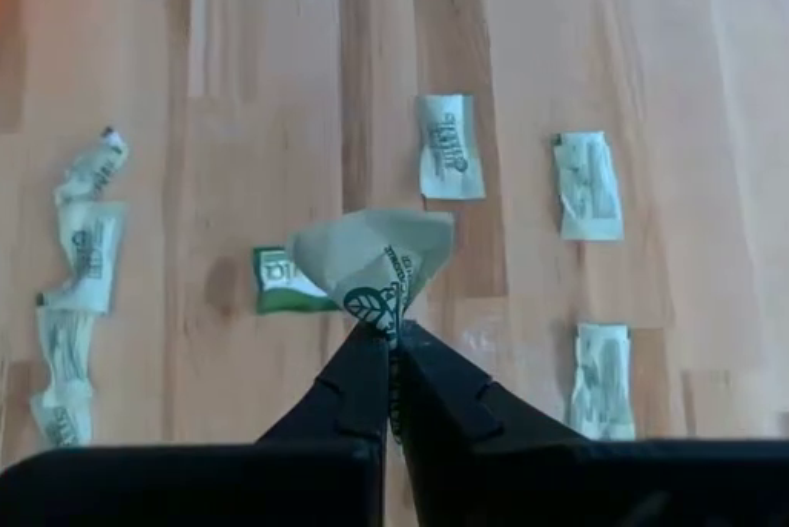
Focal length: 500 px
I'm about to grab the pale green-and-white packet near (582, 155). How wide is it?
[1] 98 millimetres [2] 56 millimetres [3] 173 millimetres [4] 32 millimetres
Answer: [4] 32 millimetres
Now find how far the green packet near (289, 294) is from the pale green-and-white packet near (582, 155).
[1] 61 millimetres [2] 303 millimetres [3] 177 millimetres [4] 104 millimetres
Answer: [3] 177 millimetres
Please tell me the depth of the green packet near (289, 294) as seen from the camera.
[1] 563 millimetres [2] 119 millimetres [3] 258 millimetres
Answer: [3] 258 millimetres
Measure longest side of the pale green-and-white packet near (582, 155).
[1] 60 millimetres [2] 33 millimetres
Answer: [1] 60 millimetres
